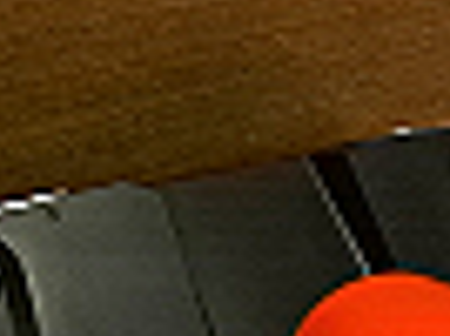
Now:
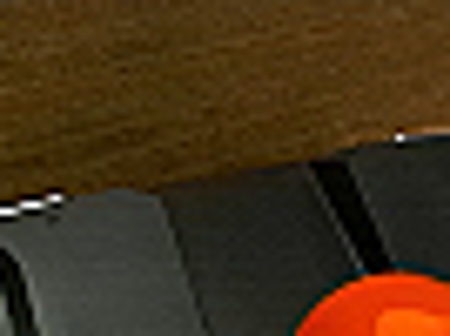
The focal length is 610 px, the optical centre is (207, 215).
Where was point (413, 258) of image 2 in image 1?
[414, 255]
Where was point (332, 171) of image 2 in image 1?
[332, 164]
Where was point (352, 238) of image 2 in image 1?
[352, 230]
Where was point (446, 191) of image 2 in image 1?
[447, 183]
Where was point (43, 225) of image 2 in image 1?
[43, 219]
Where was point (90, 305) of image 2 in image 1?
[91, 301]
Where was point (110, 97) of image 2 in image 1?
[109, 90]
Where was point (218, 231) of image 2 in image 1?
[218, 225]
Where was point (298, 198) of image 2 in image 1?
[299, 191]
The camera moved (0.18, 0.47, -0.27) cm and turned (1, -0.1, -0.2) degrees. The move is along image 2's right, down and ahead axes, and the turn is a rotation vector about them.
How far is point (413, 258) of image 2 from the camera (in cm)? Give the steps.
Match in image 1: (414, 255)
Lens distortion: small
Corrected for the turn = (414, 255) rotated by (-1, 0.1, 0.2) degrees = (415, 266)
Shift in y = 266 − 258 = 8 px, too small to triangulate
Depth ≈ 56.8 cm
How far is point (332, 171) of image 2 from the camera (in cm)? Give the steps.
Match in image 1: (332, 164)
Lens distortion: small
Corrected for the turn = (332, 164) rotated by (-1, 0.1, 0.2) degrees = (333, 175)
Shift in y = 175 − 171 = 4 px, too small to triangulate
Depth ≈ 61.4 cm
